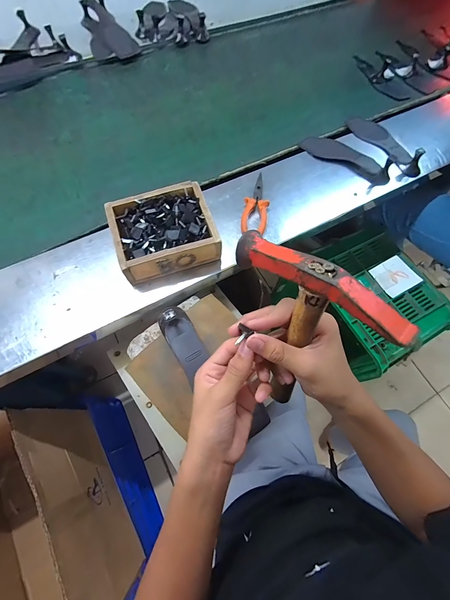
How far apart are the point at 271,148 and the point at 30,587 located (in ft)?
4.279

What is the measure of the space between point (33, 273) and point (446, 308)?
39.75 inches

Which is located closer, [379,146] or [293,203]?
[293,203]

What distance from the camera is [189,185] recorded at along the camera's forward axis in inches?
20.13

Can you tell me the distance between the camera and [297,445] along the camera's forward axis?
546 mm

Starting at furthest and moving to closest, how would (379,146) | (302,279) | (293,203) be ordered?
(379,146) > (293,203) > (302,279)

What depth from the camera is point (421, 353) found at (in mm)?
1239

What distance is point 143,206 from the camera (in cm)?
48.6

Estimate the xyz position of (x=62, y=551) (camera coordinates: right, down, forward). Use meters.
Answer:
(-0.281, 0.434, 0.457)

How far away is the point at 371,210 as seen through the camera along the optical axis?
79.5 centimetres

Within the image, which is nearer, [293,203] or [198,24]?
[293,203]

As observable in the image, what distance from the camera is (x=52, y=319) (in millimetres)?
460

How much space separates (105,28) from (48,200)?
0.641m

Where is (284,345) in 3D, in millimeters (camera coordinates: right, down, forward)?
(56, 43, 246)

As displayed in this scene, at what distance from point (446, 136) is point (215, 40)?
2.465 feet

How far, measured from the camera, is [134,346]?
419 millimetres

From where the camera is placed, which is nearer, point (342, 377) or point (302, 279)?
point (302, 279)

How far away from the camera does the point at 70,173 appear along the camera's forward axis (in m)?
0.616

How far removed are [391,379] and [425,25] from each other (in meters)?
1.357

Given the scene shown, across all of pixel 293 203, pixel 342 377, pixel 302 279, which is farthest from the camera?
pixel 293 203

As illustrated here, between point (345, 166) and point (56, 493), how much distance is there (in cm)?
92.3

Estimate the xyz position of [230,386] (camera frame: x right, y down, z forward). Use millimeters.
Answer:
(6, 84, 257)

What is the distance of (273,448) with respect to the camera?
51.9 centimetres
